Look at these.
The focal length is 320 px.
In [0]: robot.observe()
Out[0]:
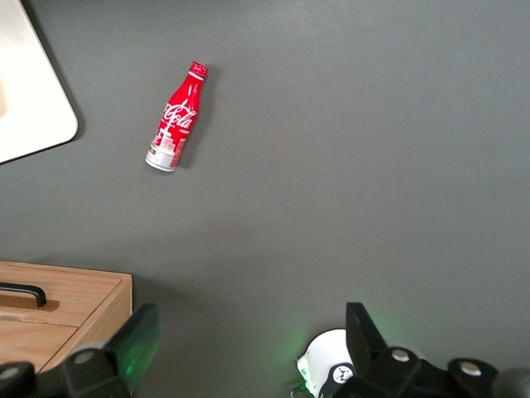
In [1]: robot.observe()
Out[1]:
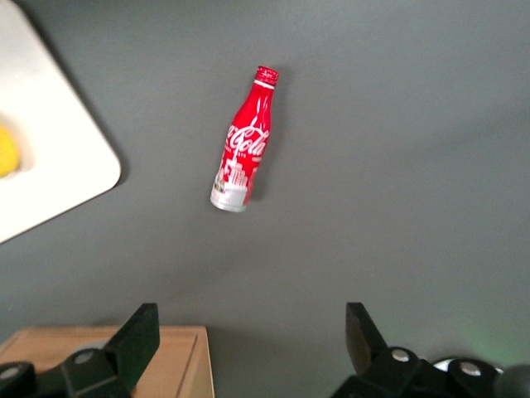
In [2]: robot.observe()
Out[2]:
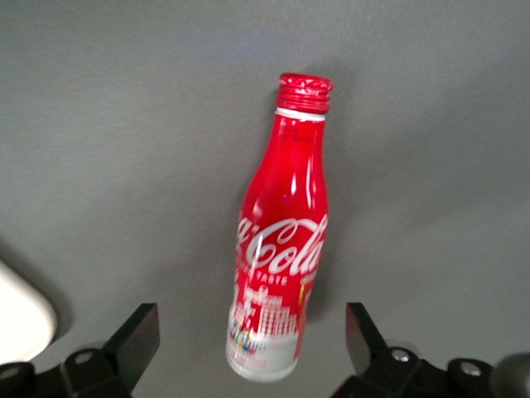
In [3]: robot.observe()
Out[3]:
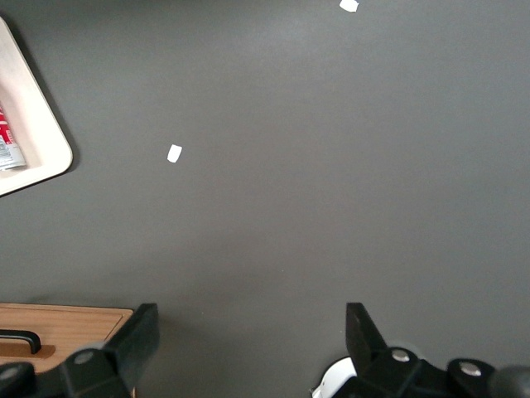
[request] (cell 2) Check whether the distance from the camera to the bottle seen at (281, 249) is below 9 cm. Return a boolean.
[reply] False
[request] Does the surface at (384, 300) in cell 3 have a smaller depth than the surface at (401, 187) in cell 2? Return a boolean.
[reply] False
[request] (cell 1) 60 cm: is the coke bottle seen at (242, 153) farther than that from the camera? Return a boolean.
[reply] False
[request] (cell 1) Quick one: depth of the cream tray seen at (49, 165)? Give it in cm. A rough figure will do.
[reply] 43 cm
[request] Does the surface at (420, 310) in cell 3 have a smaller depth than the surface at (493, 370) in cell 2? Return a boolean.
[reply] False
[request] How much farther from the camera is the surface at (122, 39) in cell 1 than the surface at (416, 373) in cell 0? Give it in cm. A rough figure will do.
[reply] 30 cm
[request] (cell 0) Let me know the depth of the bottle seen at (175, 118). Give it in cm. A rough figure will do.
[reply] 52 cm
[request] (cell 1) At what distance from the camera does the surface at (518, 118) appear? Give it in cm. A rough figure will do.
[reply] 43 cm
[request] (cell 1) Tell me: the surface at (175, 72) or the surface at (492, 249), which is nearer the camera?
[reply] The surface at (175, 72)
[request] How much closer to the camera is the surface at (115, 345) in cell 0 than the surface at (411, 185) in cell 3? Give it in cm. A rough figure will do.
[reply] 48 cm
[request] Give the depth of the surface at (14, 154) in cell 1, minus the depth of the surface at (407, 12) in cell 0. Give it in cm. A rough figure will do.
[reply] -11 cm
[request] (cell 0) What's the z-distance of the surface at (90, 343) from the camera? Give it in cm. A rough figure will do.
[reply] 50 cm
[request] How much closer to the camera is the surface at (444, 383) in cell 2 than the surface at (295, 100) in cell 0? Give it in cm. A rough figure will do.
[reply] 47 cm
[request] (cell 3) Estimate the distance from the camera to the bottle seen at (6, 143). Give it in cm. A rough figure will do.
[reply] 51 cm
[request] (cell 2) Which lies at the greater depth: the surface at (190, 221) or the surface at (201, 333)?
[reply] The surface at (201, 333)
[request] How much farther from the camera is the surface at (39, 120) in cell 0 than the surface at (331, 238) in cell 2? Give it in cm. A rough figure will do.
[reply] 34 cm
